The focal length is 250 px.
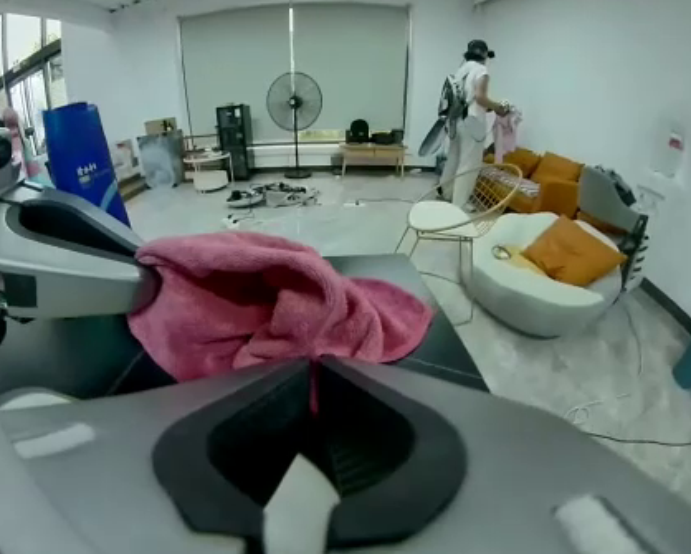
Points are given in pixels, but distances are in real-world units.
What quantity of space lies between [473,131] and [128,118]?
5170 mm

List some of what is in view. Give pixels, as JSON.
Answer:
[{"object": "pink towel", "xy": [265, 300]}]

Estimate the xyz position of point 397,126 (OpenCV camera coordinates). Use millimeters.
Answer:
(923, -2448, 3674)

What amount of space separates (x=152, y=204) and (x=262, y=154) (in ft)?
6.146

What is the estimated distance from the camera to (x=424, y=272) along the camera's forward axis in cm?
166.1

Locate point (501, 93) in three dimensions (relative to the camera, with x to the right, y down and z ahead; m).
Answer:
(2.307, -2.460, 2.712)

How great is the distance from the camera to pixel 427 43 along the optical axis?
276.5cm

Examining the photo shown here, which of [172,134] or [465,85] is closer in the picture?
[465,85]

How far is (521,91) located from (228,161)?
4.060 m

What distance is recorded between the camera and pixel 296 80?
283.7 cm

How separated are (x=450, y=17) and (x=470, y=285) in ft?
13.619

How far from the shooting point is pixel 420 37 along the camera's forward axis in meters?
2.701

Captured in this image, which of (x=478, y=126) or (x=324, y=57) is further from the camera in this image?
(x=324, y=57)

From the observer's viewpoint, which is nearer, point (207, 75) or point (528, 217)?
point (528, 217)

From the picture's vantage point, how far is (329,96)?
326.6cm

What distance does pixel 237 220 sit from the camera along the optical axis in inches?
84.75

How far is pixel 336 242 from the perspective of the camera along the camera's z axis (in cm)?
194.4

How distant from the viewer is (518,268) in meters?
1.319
